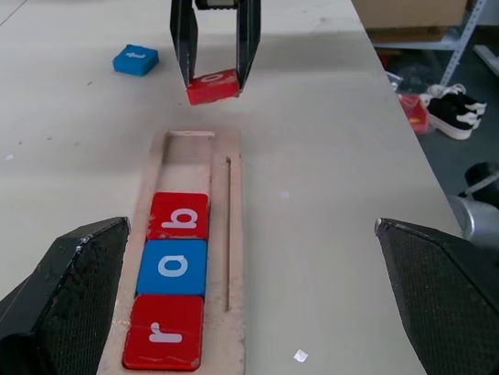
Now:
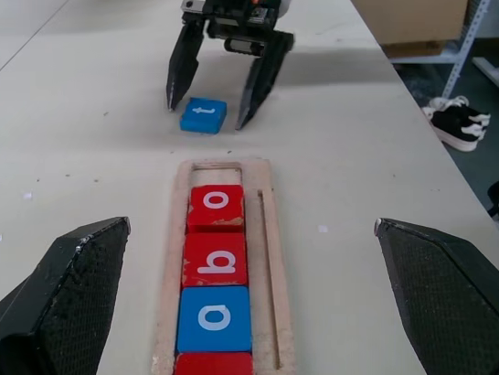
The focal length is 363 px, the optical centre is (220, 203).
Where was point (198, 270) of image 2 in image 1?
[162, 224]
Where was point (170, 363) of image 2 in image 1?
[130, 303]
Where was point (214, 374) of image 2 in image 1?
[167, 313]
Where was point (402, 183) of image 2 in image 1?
[364, 155]
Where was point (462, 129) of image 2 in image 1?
[458, 117]
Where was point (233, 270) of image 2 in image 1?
[194, 226]
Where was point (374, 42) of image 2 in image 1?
[358, 22]
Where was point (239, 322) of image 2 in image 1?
[195, 271]
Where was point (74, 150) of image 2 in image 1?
[57, 116]
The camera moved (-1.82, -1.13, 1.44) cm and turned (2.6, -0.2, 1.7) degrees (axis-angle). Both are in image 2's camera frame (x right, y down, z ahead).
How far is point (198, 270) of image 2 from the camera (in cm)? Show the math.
In image 1: (162, 224)
Lens distortion: small
With the camera's turn undone = (162, 224) rotated by (-2.6, 0.2, -1.7) degrees = (164, 242)
Disparity in x = 164 - 198 = -34 px
Pixels from centre = 164 - 220 = -56 px
Depth = (focal length × move right - pixels from centre × move ahead) / disparity = (363 × (-1.82) - (-56) × 1.44) / (-34) = (-660.66 - (-80.64)) / (-34) = -580.02 / (-34) = 17.1 cm
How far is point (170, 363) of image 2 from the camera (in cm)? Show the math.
In image 1: (130, 303)
Lens distortion: small
With the camera's turn undone = (130, 303) rotated by (-2.6, 0.2, -1.7) degrees = (133, 324)
Disparity in y = 324 - 363 = -39 px
Pixels from centre = 324 - 203 = 121 px
Depth = (focal length × move down - pixels from centre × move ahead) / disparity = (363 × (-1.13) - 121 × 1.44) / (-39) = (-410.19 - 174.24) / (-39) = -584.43 / (-39) = 15.0 cm
